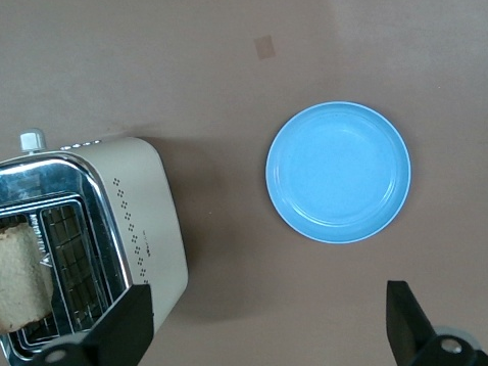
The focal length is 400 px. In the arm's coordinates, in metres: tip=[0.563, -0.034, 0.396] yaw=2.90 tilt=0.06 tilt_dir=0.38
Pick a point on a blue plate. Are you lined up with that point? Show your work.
Blue plate: pixel (338, 159)
Spot straight below the gripper: (303, 151)
Gap right in the image ≈ 0.049 m
Gap up in the image ≈ -0.013 m
Image right, in the arm's axes = (cos(yaw), sin(yaw)) = (cos(2.90), sin(2.90)) = (-0.971, 0.239)
Image up, in the arm's axes = (-sin(yaw), cos(yaw)) = (-0.239, -0.971)
Move = gap right * image right + gap up * image up = 0.049 * (-0.971, 0.239) + (-0.013) * (-0.239, -0.971) = (-0.044, 0.024) m
Target = tip + move = (0.563, -0.034) + (-0.044, 0.024) = (0.519, -0.010) m
Length of the move = sqrt((-0.044)^2 + 0.024^2) = 0.050 m
Lined up (within 0.02 m)? 0.050 >= 0.02, so no
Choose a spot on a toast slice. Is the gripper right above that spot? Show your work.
Toast slice: pixel (9, 284)
Spot straight below the gripper: (303, 151)
Gap right in the image ≈ -0.285 m
Gap up in the image ≈ -0.101 m
Image right, in the arm's axes = (cos(yaw), sin(yaw)) = (cos(2.90), sin(2.90)) = (-0.971, 0.239)
Image up, in the arm's axes = (-sin(yaw), cos(yaw)) = (-0.239, -0.971)
Move = gap right * image right + gap up * image up = -0.285 * (-0.971, 0.239) + (-0.101) * (-0.239, -0.971) = (0.301, 0.030) m
Target = tip + move = (0.563, -0.034) + (0.301, 0.030) = (0.864, -0.004) m
Length of the move = sqrt(0.301^2 + 0.030^2) = 0.302 m
Lined up (within 0.02 m)? 0.302 >= 0.02, so no
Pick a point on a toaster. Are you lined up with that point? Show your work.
Toaster: pixel (95, 200)
Spot straight below the gripper: (303, 151)
Gap right in the image ≈ -0.204 m
Gap up in the image ≈ -0.022 m
Image right, in the arm's axes = (cos(yaw), sin(yaw)) = (cos(2.90), sin(2.90)) = (-0.971, 0.239)
Image up, in the arm's axes = (-sin(yaw), cos(yaw)) = (-0.239, -0.971)
Move = gap right * image right + gap up * image up = -0.204 * (-0.971, 0.239) + (-0.022) * (-0.239, -0.971) = (0.203, -0.027) m
Target = tip + move = (0.563, -0.034) + (0.203, -0.027) = (0.766, -0.061) m
Length of the move = sqrt(0.203^2 + (-0.027)^2) = 0.205 m
Lined up (within 0.02 m)? 0.205 >= 0.02, so no
